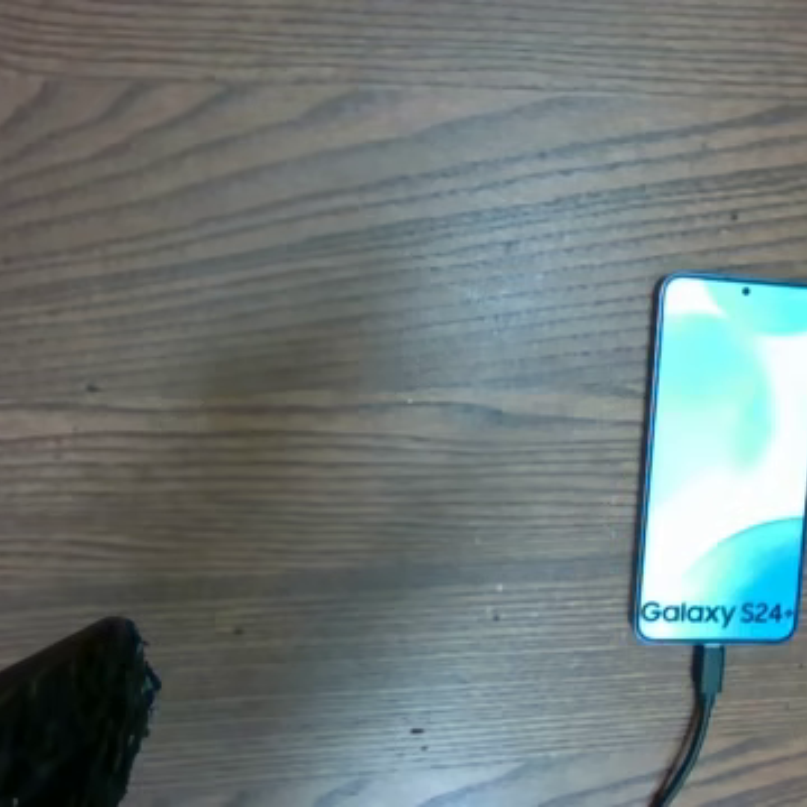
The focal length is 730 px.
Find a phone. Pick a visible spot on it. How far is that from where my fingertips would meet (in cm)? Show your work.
Where the fingertips would meet: pixel (496, 662), depth ≈ 9.5 cm
Phone: pixel (738, 346), depth ≈ 30.8 cm
Forward = object depth - fingertip depth = 30.8 - 9.5 = 21.3 cm
Right of the fingertips ≈ 10.0 cm
Down from the fingertips ≈ -5.8 cm
Total distance = sqrt(forward^2 + right^2 + down^2) = sqrt(21.3^2 + 10.0^2 + (-5.8)^2) = 24.2 cm
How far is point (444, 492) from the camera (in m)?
0.302
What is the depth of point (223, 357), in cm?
28.5
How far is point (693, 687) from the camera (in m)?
0.326
